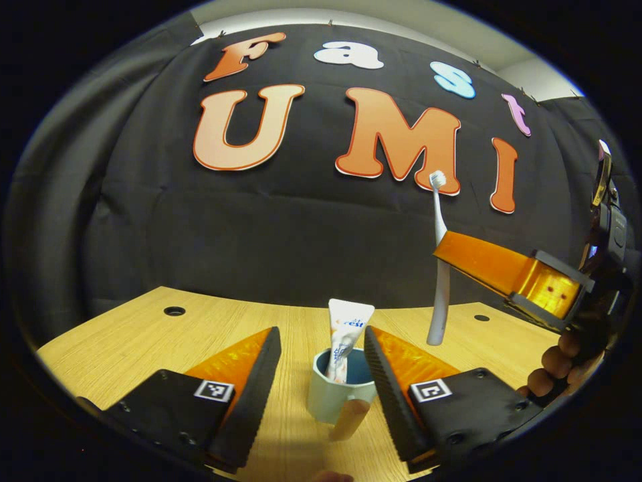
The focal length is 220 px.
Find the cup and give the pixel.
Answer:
[336,395]

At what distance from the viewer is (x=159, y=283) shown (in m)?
0.568

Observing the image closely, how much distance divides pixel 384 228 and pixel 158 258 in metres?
0.719

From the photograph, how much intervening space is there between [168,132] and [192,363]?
79.0 centimetres

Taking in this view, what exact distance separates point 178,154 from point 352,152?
1.799 feet

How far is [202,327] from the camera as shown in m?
0.409

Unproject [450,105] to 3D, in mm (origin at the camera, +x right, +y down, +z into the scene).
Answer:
(465, -559, 512)

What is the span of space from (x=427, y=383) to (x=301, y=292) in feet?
1.790

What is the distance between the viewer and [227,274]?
22.58 inches

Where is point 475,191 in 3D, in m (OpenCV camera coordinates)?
(0.512, -0.190, 0.556)

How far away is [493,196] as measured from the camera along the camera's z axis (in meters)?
0.552

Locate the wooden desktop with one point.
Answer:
(136, 335)

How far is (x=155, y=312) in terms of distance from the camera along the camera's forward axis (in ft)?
1.353

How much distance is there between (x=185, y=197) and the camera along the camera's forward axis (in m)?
0.542

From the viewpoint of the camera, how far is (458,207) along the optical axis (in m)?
0.563

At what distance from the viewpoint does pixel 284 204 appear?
1.813 ft

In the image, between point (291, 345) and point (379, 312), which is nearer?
point (291, 345)

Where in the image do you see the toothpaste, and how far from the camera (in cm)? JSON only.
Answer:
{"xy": [344, 341], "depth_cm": 18.3}
